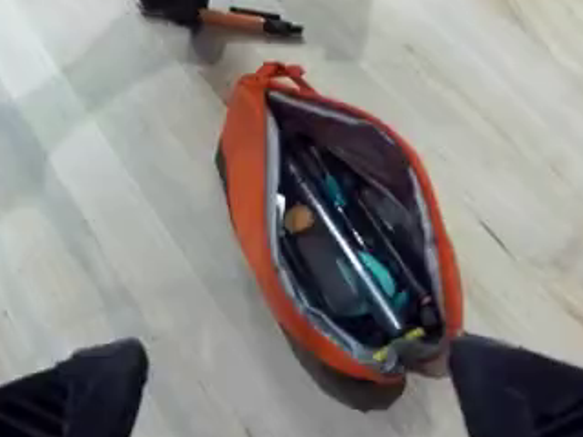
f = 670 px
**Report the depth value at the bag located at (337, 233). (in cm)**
approx. 41.9cm

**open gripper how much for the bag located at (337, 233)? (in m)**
approx. 0.112m

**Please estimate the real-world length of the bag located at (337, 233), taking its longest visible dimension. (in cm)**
approx. 21.7cm

